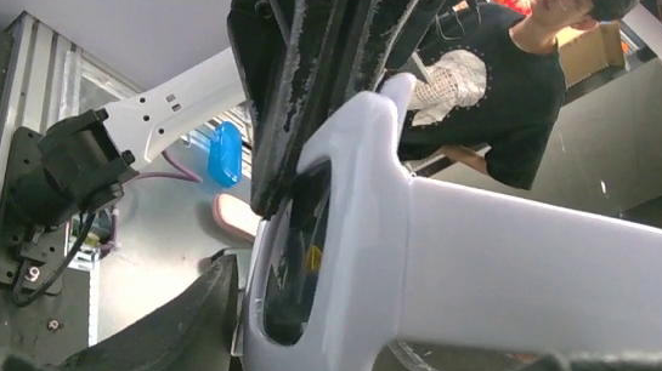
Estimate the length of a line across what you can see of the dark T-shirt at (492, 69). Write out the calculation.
True size: about 42.6 cm
Endpoints: (474, 146), (508, 8)
Apparent size = sqrt((508 - 474)^2 + (146 - 8)^2) = 142 px
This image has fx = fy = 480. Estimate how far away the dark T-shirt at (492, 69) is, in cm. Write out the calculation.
Depth = focal length * true size / apparent size = 480 * 42.6 / 142 = 144.0 cm
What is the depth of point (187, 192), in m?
0.769
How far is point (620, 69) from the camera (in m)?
3.603
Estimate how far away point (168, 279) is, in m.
0.633
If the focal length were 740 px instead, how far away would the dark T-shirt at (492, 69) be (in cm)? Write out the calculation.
Depth = focal length * true size / apparent size = 740 * 42.6 / 142 = 222.0 cm
